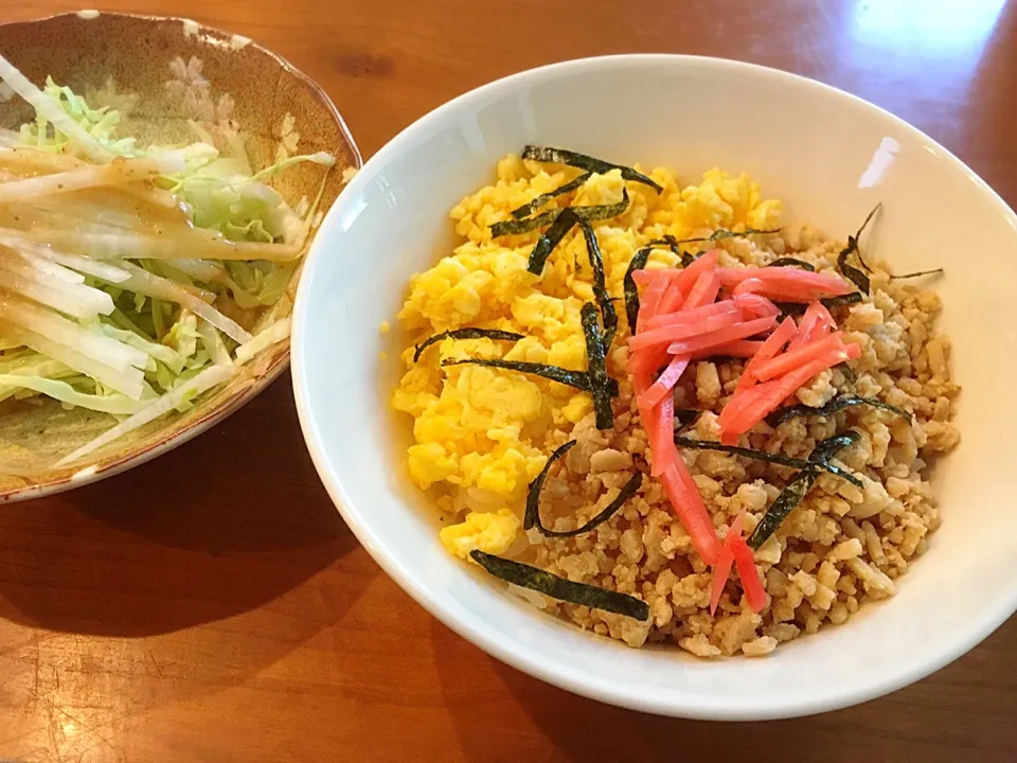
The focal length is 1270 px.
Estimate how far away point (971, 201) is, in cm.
31.2
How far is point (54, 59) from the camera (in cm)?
39.0
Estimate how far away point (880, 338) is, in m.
0.303
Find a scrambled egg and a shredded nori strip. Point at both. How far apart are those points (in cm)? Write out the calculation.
Scrambled egg: at (541, 308), depth ≈ 31.0 cm
Shredded nori strip: at (766, 458), depth ≈ 28.1 cm
Offset across the image ≈ 6.0 cm
Depth offset = 31.0 − 28.1 = 2.9 cm
Straight-line distance = √(offset across the image² + depth offset²) = √(6.0² + 2.9²) = 6.7 cm
